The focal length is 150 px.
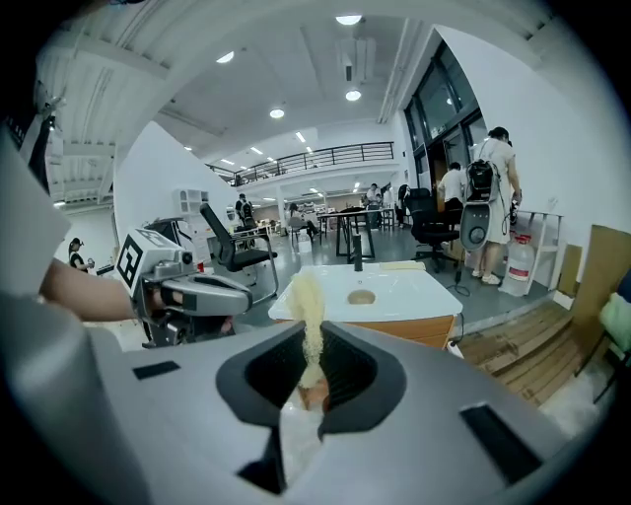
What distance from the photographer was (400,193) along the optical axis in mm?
4690

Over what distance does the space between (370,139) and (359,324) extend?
720.4cm

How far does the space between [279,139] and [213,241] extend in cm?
527.7

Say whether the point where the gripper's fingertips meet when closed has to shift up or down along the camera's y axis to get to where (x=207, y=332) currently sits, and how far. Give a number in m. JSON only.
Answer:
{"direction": "down", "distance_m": 0.067}

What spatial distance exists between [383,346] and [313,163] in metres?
6.940

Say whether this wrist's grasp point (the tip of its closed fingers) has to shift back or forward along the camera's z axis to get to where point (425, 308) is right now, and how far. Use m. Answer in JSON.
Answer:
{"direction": "forward", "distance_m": 0.269}

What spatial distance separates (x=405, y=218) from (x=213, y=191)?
21.479ft

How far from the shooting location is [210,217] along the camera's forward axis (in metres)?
1.091

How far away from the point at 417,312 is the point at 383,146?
6963 mm

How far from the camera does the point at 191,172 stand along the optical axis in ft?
9.756

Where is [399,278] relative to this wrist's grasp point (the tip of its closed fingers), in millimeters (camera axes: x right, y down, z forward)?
(362, 78, 474)

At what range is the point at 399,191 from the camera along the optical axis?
473.6cm

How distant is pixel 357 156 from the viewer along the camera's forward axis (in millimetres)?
5511

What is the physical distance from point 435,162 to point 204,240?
6.595m

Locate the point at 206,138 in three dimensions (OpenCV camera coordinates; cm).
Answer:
(-533.4, -530.5, 519.1)

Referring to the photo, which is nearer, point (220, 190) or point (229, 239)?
point (229, 239)

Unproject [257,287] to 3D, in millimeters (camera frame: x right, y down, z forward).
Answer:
(-743, 496, 1762)

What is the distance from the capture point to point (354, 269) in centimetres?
70.9

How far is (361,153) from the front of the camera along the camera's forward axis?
17.760 ft

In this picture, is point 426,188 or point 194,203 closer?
point 426,188

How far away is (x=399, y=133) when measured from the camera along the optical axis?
424.6cm

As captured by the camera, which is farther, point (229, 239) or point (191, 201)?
point (191, 201)

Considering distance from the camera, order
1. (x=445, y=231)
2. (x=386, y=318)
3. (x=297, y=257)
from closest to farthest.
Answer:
(x=386, y=318)
(x=445, y=231)
(x=297, y=257)

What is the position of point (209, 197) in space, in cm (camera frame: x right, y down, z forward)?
(-308.4, -144.9, 360.1)

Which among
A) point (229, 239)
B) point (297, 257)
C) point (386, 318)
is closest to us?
point (386, 318)

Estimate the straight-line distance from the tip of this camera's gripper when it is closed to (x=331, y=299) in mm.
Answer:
431

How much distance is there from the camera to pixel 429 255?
1.779 meters
